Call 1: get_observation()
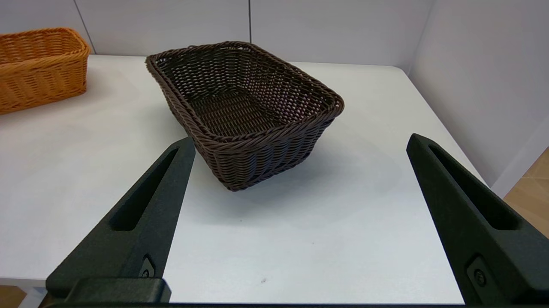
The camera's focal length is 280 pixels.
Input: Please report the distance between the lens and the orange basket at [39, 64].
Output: roughly 47.4 cm
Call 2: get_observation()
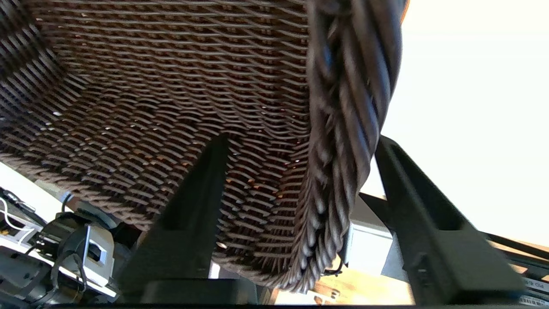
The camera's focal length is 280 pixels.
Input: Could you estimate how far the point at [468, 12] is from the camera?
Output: roughly 22.1 cm
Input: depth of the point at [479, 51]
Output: roughly 23.6 cm
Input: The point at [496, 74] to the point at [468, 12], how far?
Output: roughly 6.4 cm
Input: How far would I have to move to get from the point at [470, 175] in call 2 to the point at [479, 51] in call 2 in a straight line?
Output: roughly 13.8 cm
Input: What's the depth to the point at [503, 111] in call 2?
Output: roughly 26.3 cm
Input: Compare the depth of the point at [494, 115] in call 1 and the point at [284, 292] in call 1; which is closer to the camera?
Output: the point at [284, 292] in call 1
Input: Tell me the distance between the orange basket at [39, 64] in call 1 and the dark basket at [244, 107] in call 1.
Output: roughly 36.0 cm
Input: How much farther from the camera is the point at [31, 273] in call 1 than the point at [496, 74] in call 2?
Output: 4.2 cm
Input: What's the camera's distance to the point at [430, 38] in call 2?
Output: roughly 24.0 cm
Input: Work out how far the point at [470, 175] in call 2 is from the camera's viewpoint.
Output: roughly 30.5 cm
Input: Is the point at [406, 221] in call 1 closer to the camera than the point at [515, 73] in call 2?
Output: nope
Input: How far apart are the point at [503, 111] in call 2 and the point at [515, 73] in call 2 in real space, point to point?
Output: roughly 4.0 cm
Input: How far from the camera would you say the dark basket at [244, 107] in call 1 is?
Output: roughly 51.7 cm
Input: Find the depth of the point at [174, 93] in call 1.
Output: roughly 37.8 cm
